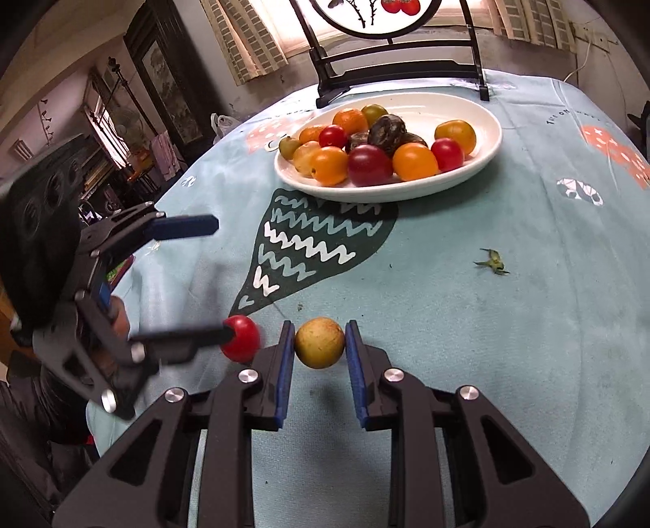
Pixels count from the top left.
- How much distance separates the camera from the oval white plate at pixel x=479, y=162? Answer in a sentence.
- Measured from the camera, the oval white plate at pixel x=479, y=162 is 147 mm away.
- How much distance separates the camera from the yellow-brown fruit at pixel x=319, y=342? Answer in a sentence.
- Measured from the camera, the yellow-brown fruit at pixel x=319, y=342 is 110 mm away.
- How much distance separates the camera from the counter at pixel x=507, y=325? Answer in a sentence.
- Measured from the camera, the counter at pixel x=507, y=325 is 106 mm away.
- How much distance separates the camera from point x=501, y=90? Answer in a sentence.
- Measured from the camera, point x=501, y=90 is 291 mm away.
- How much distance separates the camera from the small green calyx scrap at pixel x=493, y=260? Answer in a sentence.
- Measured from the camera, the small green calyx scrap at pixel x=493, y=260 is 131 mm away.
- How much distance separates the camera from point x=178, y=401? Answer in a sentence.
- Measured from the camera, point x=178, y=401 is 62 mm away.
